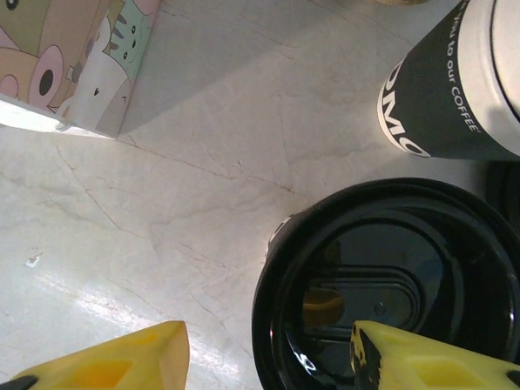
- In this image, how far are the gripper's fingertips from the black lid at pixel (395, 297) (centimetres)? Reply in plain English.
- The gap is 5.0 centimeters.
